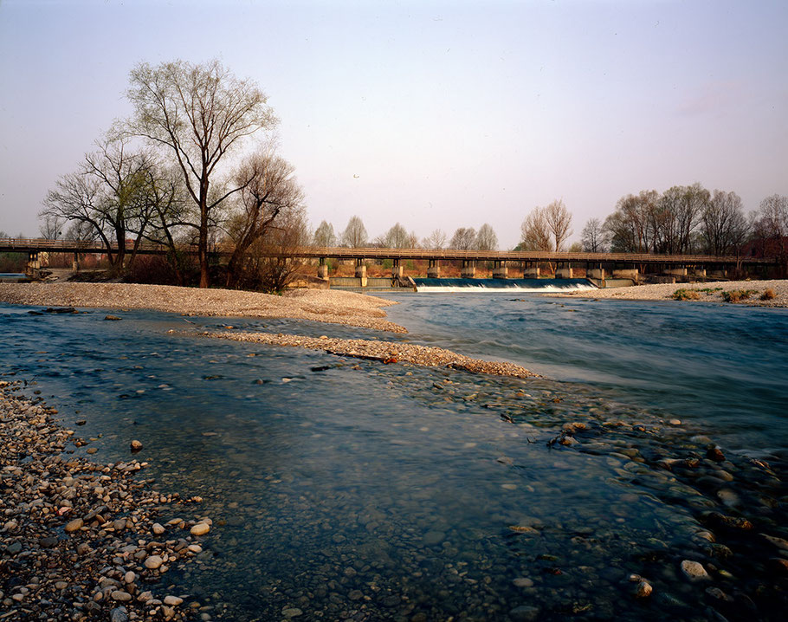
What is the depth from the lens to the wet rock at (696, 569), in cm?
299.8
